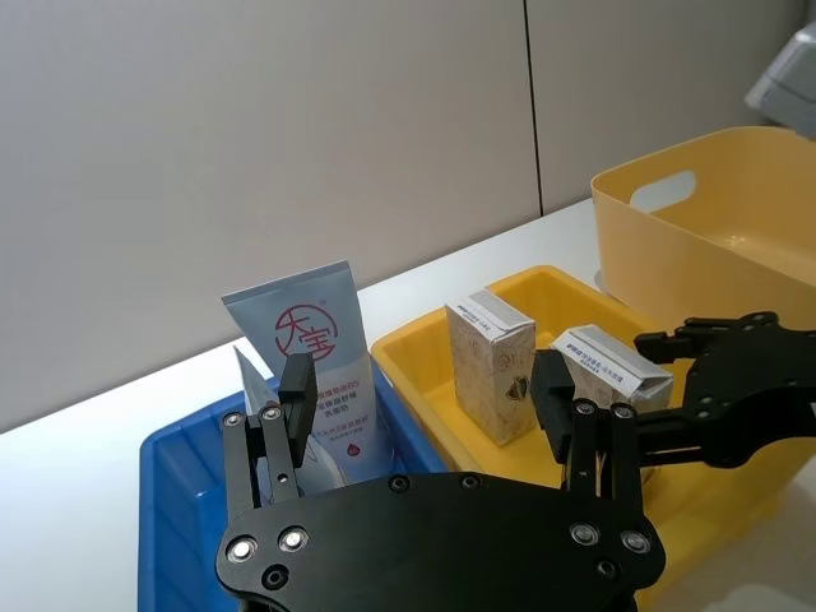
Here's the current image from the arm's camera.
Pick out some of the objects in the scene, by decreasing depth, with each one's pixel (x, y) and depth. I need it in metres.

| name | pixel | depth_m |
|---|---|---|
| yellow plastic bin | [743, 241] | 0.533 |
| blue plastic bin | [182, 500] | 0.374 |
| beige cardboard box | [492, 343] | 0.324 |
| light blue squeeze tube | [316, 313] | 0.302 |
| beige cardboard box | [603, 370] | 0.255 |
| yellow plastic bin | [695, 509] | 0.243 |

